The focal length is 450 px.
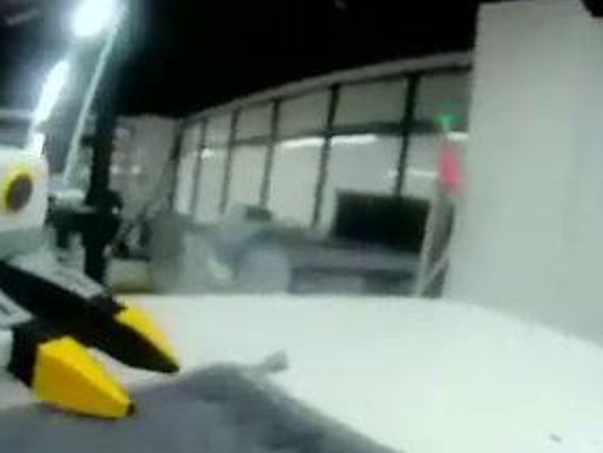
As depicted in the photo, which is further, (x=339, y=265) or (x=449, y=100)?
(x=449, y=100)

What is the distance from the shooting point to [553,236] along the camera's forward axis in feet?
7.47

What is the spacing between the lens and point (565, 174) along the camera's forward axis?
2247 millimetres

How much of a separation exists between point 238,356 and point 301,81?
4.86 m

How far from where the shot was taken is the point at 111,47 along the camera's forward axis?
1.550 ft

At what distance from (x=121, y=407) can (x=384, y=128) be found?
4.13 meters

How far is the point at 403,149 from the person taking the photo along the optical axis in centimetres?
390.4

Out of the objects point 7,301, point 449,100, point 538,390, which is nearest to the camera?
point 7,301

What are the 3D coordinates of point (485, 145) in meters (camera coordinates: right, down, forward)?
(1.103, -0.550, 2.573)

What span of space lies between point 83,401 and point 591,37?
3.04 m

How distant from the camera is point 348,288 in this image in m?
2.44

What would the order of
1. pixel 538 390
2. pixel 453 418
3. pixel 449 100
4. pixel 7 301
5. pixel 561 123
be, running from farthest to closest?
pixel 449 100, pixel 561 123, pixel 538 390, pixel 453 418, pixel 7 301

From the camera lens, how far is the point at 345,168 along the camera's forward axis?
4.41m

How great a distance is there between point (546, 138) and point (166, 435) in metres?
2.70

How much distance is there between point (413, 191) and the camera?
12.416 ft

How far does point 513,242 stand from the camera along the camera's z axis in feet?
7.94

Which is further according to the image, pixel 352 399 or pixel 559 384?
pixel 559 384

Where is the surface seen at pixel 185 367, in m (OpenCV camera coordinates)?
(-0.090, 0.105, 0.324)

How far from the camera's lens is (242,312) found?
54.6 cm

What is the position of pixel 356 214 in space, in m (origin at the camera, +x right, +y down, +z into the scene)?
(0.459, -0.105, 3.778)

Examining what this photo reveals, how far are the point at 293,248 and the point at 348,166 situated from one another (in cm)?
229.7

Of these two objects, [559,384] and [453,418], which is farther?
[559,384]

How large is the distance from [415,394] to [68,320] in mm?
262
